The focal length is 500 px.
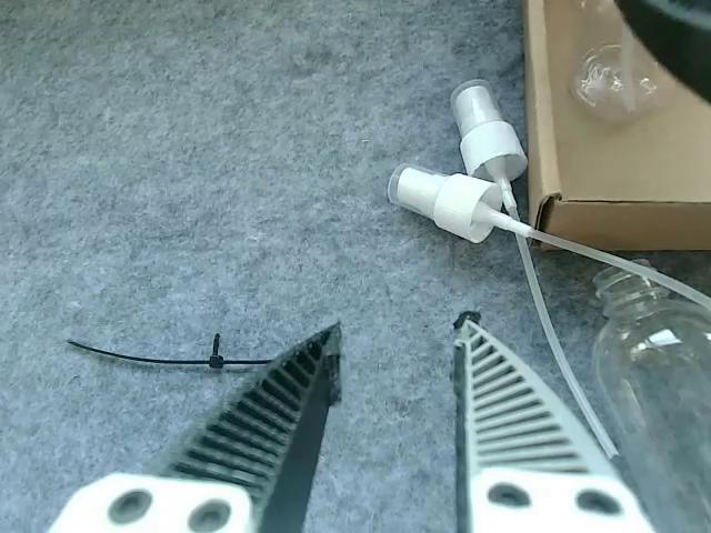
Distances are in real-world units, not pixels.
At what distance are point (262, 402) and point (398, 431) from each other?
9.2 centimetres

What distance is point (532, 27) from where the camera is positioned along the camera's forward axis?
0.180 m

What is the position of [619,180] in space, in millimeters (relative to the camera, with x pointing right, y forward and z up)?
(102, 194, 33)

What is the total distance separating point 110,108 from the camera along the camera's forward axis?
27.5 cm

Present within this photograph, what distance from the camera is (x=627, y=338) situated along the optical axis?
0.176 meters

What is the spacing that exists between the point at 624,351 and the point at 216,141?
201mm

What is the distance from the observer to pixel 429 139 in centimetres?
22.2

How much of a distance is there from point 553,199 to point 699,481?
0.100m

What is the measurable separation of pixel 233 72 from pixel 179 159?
0.180ft

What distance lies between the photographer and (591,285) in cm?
18.4

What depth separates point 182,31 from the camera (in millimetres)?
283

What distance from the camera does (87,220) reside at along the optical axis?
0.822 ft

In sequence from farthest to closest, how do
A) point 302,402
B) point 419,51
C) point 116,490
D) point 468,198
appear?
1. point 419,51
2. point 468,198
3. point 302,402
4. point 116,490

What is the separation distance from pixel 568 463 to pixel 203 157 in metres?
0.216

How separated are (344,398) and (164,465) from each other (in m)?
0.110

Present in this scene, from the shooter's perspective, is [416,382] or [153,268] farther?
[153,268]

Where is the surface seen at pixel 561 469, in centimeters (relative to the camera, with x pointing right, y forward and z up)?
(3.3, 8.1, -3.3)

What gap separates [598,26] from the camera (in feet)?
0.725

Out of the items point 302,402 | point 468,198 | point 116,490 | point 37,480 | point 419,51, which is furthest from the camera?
point 419,51

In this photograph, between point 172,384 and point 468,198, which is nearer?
point 468,198

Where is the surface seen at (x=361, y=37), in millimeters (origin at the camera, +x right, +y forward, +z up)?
(4, 252, 114)

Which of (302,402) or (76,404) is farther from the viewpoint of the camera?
(76,404)

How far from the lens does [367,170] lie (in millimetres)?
224
